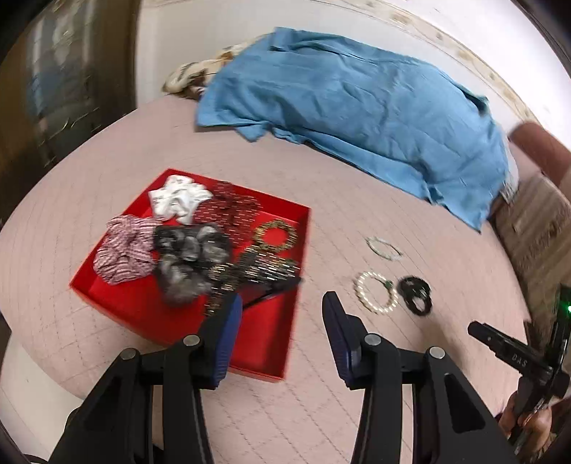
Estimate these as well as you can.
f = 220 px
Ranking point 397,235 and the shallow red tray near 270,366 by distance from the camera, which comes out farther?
Point 397,235
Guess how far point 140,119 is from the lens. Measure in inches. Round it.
20 inches
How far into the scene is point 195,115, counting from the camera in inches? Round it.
21 inches
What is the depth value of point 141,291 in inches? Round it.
8 inches
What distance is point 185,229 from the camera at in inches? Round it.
8 inches
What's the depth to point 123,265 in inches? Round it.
8 inches
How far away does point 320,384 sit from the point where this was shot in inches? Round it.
7 inches
